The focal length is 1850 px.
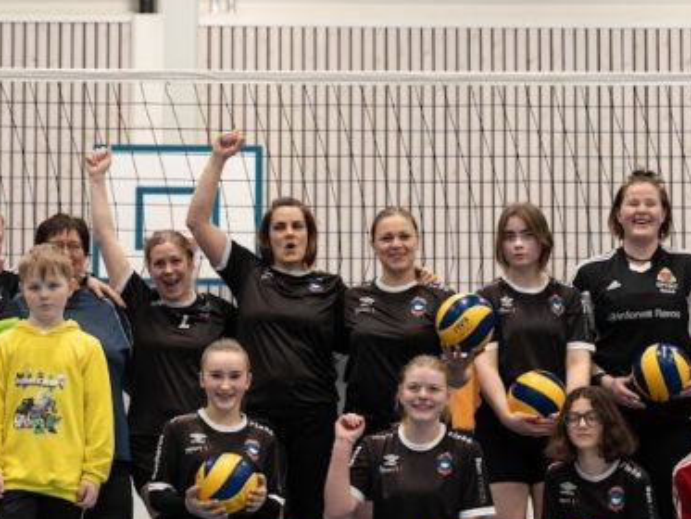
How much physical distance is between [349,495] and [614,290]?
1.43 meters

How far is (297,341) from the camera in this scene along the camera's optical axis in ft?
23.8

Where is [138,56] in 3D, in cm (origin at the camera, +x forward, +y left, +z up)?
(1410, 158, 155)

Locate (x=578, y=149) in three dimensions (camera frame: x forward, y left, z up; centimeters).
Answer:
(1397, -174, 82)

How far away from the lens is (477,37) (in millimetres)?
14416

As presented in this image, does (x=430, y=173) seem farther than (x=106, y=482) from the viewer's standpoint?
Yes

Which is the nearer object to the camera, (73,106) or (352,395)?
(352,395)

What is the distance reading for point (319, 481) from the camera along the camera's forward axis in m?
7.20

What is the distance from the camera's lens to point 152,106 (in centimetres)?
1324

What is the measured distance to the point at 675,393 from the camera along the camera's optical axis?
23.5 ft

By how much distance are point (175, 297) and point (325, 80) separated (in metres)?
2.67

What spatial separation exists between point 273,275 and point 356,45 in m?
7.13

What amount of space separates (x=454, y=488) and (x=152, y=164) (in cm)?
538

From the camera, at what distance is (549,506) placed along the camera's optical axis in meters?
7.19

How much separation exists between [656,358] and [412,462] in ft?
3.45

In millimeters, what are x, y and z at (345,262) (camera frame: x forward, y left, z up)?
(13298, 1, -21)

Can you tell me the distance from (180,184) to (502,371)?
4.56 m

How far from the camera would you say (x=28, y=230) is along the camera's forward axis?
13.5 metres

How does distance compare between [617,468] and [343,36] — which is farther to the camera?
[343,36]

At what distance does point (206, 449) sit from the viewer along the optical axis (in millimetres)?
6753

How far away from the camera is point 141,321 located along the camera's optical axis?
736 centimetres
